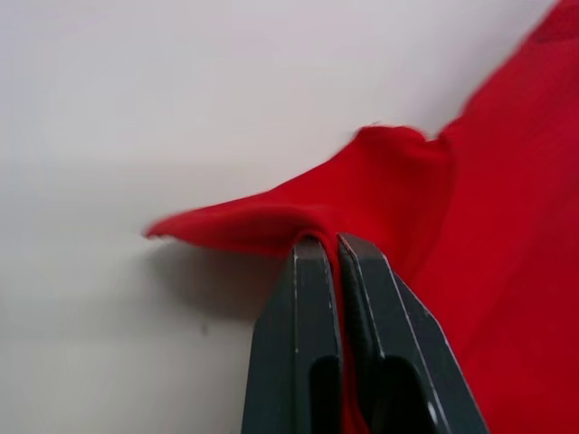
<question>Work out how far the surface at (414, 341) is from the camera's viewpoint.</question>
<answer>2.3 in</answer>
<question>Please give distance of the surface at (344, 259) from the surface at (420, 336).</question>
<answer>0.9 in</answer>
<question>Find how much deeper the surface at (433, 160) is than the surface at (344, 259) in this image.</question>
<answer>2.1 in</answer>
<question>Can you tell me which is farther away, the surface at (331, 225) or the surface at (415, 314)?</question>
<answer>the surface at (331, 225)</answer>
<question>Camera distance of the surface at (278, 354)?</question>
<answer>2.3 in</answer>
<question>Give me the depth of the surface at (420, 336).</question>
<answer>2.4 in</answer>
